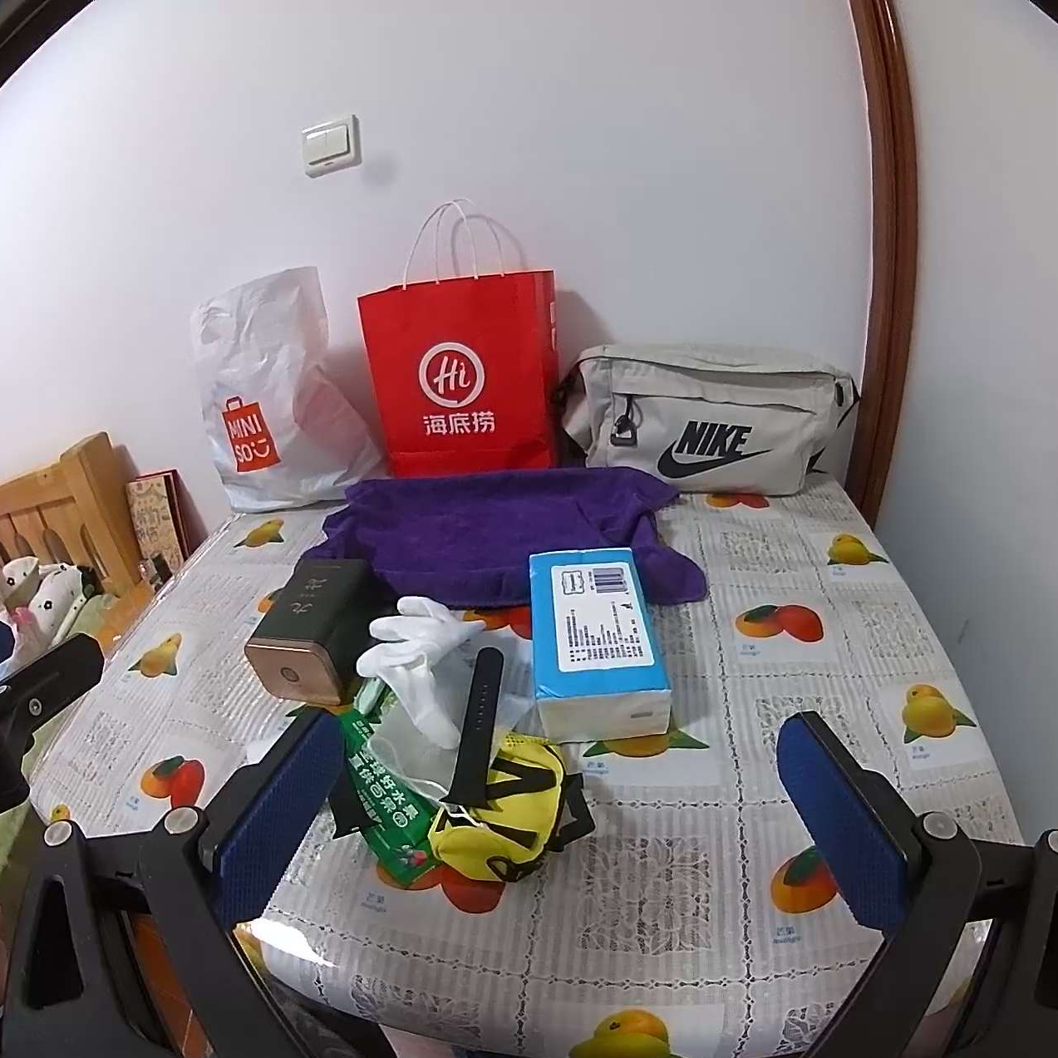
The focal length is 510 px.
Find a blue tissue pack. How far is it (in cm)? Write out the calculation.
Location: (597, 641)
Edge pixels: (532, 650), (658, 641)
Size in the image = √((658 - 532)² + (650 - 641)²) = 126 px
Physical size ≈ 8.8 cm
Distance = focal length · physical size / size in the image = 510 · 8.8 / 126 = 35.6 cm
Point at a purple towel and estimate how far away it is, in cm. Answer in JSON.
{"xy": [501, 541], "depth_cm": 56.1}
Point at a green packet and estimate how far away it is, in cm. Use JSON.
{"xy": [385, 807], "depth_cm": 29.4}
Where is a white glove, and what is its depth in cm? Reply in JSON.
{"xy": [418, 666], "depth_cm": 33.8}
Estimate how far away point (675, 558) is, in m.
0.473
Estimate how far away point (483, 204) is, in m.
0.571
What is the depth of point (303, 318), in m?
0.521
